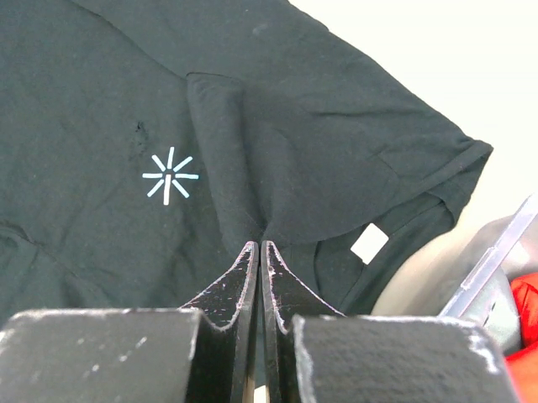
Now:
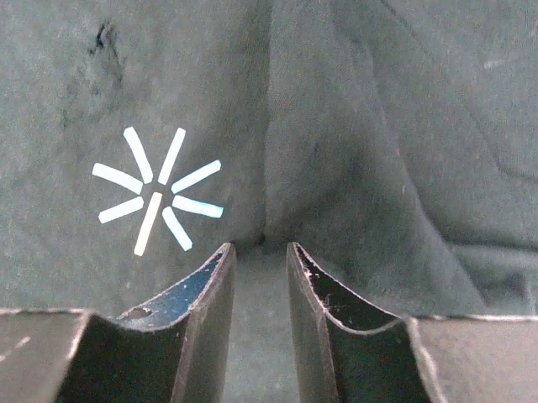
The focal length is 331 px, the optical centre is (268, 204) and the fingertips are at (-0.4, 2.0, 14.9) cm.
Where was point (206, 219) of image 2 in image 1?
[192, 180]
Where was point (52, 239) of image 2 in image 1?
[130, 212]
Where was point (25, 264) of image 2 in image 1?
[120, 228]
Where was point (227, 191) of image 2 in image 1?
[198, 167]
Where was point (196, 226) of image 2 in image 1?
[188, 184]
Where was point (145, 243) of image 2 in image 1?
[168, 198]
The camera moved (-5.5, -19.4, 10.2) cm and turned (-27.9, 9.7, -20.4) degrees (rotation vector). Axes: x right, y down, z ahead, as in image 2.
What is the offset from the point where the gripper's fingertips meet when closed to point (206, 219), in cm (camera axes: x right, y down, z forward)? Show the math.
In image 1: (192, 180)
Lens distortion: small
Corrected for the turn = (192, 180) rotated by (27.9, -9.7, 20.4) degrees = (158, -54)
Parallax in y = -54 − 219 = -273 px
Pixels from centre = -54 − 204 = -258 px
Depth = (focal length × move down − pixels from centre × move ahead) / parallax = (331 × (-19.4) − (-258) × 10.2) / (-273) = (-6421.4 − (-2631.6)) / (-273) = -3789.8 / (-273) = 13.9 cm
Right of the camera = (x − centre x) × depth / focal length = (206 − 268) × 13.9 / 331 = -2.6 cm
Down from the camera = (y − centre y) × depth / focal length = (219 − 204) × 13.9 / 331 = 0.6 cm
Offset = (right, down, depth) − fingertips = (-2.6, 0.6, 13.9) − (-0.4, 2.0, 14.9) = (-2.2, -1.4, -1.0) cm
Is that point where the fingertips would close? maybe
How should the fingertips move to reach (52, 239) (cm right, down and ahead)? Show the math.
In image 1: (130, 212)
Lens distortion: small
Corrected for the turn = (130, 212) rotated by (27.9, -9.7, 20.4) degrees = (69, -45)
Parallax in y = -45 − 239 = -284 px
Pixels from centre = -45 − 204 = -249 px
Depth = (focal length × move down − pixels from centre × move ahead) / parallax = (331 × (-19.4) − (-249) × 10.2) / (-284) = (-6421.4 − (-2539.8)) / (-284) = -3881.6 / (-284) = 13.7 cm
Right of the camera ≈ -9.1 cm
Down from the camera ≈ 1.5 cm
Offset = (right, down, depth) − fingertips = (-9.1, 1.5, 13.7) − (-0.4, 2.0, 14.9) = (-8.7, -0.5, -1.2) cm
Is that point where the fingertips would close? no
